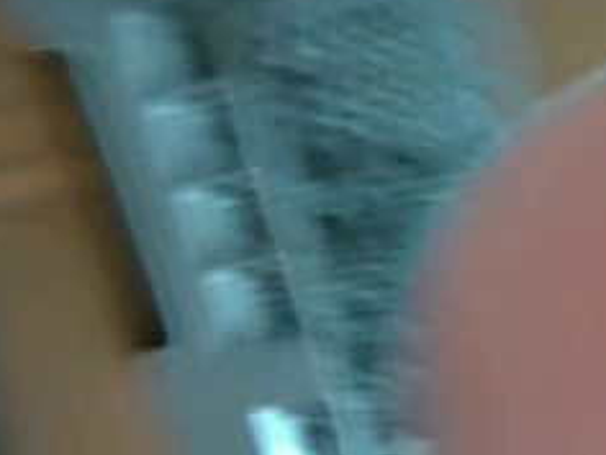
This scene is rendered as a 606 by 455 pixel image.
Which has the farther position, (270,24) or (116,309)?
(270,24)

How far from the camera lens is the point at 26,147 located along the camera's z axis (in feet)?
1.252

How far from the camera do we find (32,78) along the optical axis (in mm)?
391

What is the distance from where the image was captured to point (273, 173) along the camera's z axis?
1.185 ft

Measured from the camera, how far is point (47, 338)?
14.75 inches

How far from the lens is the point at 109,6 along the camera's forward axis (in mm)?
359

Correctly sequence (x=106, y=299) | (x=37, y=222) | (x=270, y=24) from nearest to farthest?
(x=37, y=222) < (x=106, y=299) < (x=270, y=24)

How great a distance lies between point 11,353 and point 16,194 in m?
0.068

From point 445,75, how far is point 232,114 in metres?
0.406

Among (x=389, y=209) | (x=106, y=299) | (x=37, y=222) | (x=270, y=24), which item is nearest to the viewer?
(x=37, y=222)

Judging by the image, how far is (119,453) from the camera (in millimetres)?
401

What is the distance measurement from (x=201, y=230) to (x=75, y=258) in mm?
62

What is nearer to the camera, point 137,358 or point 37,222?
point 37,222

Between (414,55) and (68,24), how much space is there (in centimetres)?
38.1

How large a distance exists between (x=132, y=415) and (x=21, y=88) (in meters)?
0.159

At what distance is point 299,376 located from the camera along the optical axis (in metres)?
0.385

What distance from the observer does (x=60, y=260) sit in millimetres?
389

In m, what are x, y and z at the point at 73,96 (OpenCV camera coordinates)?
(-0.102, -0.059, 0.390)

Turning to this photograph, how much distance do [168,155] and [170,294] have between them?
6.6 cm

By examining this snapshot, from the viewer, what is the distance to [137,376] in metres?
0.418

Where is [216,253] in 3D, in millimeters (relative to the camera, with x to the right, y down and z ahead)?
(-37, 12, 384)

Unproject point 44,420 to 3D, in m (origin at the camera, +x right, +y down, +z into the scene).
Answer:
(-0.107, 0.081, 0.366)
